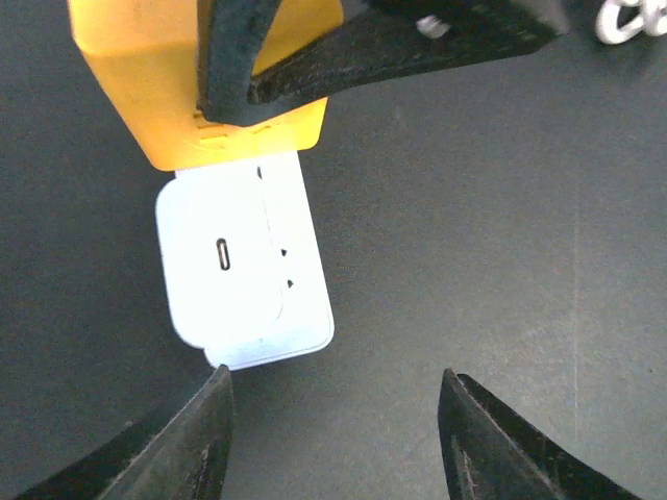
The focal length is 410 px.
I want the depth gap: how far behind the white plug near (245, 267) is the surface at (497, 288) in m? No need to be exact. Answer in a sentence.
It's 0.08 m deeper.

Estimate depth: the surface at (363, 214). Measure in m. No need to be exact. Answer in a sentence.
The surface at (363, 214) sits about 0.17 m away.

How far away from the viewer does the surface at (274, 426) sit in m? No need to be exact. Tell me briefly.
Around 0.16 m.

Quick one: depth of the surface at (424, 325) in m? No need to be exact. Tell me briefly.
Roughly 0.17 m from the viewpoint.

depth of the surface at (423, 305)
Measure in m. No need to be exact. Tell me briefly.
Depth: 0.17 m.

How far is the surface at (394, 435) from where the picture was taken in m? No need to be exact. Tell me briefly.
Roughly 0.16 m from the viewpoint.

